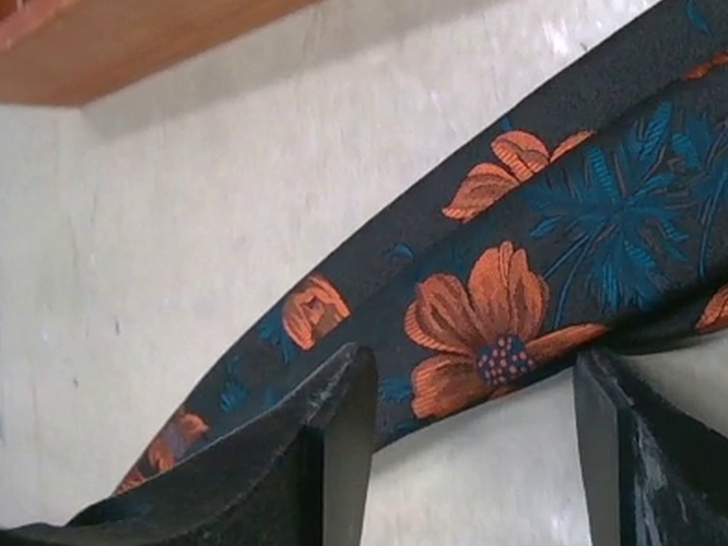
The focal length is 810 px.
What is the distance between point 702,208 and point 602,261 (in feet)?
0.065

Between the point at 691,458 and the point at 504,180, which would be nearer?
the point at 691,458

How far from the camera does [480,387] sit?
153mm

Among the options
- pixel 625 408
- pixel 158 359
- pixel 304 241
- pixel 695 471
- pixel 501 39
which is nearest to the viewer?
pixel 695 471

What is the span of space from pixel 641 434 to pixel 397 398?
0.262ft

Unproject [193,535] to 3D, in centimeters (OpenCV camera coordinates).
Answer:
(-1.3, 2.0, 6.4)

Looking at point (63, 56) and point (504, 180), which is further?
point (63, 56)

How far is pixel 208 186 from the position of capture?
9.90 inches

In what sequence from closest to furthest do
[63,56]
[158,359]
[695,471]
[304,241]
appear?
[695,471]
[304,241]
[63,56]
[158,359]

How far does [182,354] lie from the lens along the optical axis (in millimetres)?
272

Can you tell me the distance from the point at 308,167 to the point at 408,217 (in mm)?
50

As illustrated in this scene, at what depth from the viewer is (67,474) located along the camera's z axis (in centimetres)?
35.8

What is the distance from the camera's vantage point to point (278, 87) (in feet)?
0.723

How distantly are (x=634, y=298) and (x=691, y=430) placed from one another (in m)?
0.034

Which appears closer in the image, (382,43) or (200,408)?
(382,43)

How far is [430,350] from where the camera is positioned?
0.162 meters

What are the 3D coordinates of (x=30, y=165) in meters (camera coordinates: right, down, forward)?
(-0.138, -0.045, 0.362)

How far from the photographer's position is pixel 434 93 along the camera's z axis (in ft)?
0.577

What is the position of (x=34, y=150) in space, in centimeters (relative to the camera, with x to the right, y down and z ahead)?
(-13.5, -5.1, 35.6)

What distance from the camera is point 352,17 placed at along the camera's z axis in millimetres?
195

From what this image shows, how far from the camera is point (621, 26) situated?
138 millimetres

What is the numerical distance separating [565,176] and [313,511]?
7.1cm

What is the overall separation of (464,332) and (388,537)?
71 mm
